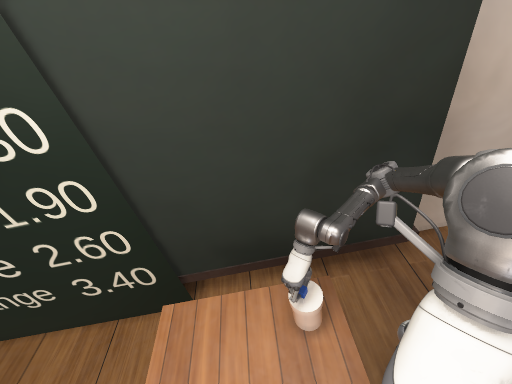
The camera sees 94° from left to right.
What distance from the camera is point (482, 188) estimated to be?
16.9 cm

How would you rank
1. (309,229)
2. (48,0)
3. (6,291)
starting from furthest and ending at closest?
(6,291) > (48,0) > (309,229)

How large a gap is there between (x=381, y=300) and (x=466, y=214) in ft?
5.772

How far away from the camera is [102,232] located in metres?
1.311

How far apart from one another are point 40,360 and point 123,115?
1975 mm

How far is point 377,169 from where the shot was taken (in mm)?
807

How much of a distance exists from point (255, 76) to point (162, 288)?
1.485 meters

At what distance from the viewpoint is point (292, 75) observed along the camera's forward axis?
94.8cm

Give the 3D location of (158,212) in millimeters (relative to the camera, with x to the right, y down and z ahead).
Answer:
(-529, 111, 1305)

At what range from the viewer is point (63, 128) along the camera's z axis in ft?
3.150

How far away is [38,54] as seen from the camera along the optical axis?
2.743ft

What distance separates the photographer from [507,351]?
16.9 centimetres

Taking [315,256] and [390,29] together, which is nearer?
[390,29]

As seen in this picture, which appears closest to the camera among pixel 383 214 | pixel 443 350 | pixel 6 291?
pixel 443 350

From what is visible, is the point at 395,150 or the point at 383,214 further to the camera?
the point at 395,150

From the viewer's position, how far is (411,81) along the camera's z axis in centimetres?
100.1

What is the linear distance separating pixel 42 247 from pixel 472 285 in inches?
70.67

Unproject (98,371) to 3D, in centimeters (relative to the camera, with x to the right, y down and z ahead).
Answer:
(-104.8, 119.5, 160.3)

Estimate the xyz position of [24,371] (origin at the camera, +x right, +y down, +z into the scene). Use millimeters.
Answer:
(-1627, 1261, 1692)

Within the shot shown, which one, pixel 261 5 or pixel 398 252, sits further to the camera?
pixel 398 252

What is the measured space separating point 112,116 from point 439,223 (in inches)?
93.20

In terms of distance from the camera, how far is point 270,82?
0.956 meters

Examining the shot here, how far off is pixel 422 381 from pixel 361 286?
68.87 inches
